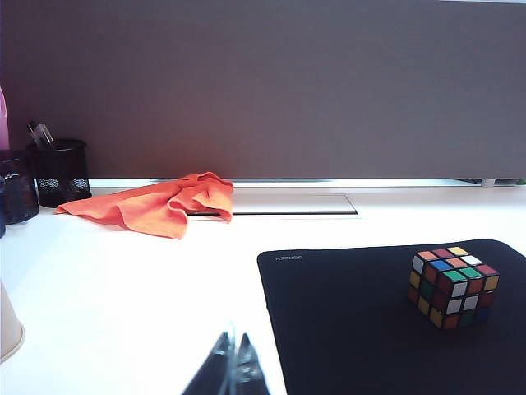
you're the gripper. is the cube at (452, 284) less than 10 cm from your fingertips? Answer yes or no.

No.

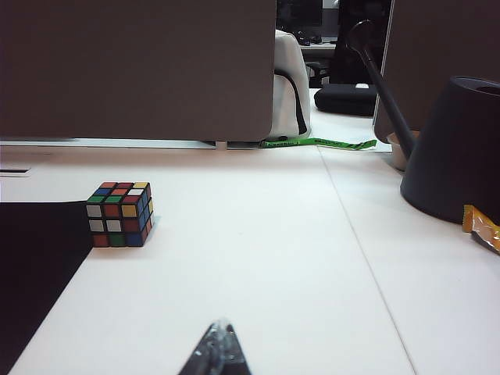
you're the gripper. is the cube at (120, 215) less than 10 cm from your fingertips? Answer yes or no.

No.

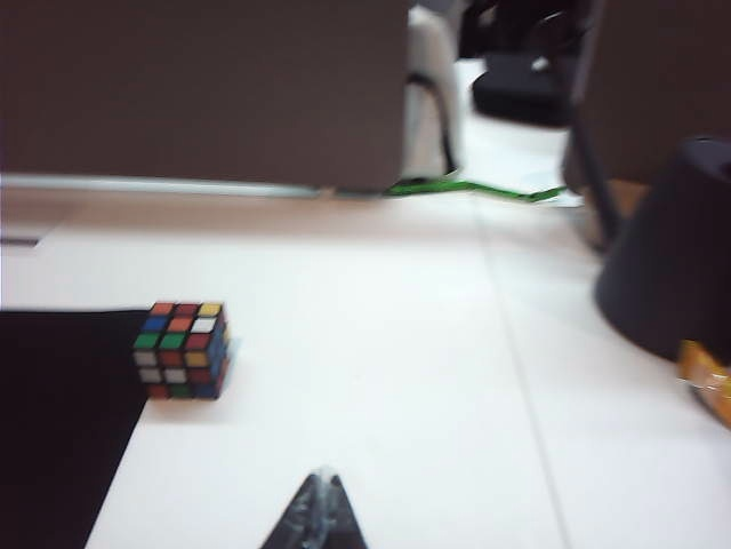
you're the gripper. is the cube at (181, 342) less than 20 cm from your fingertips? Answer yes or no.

No.

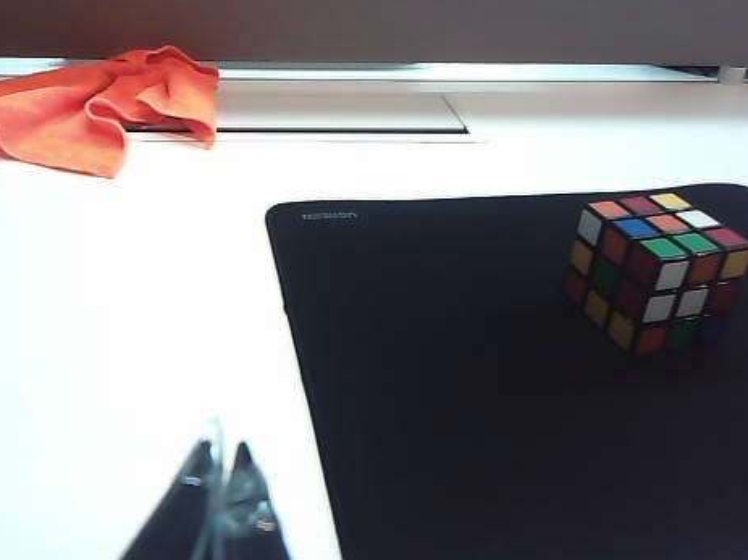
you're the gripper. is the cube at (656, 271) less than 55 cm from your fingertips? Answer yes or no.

Yes.

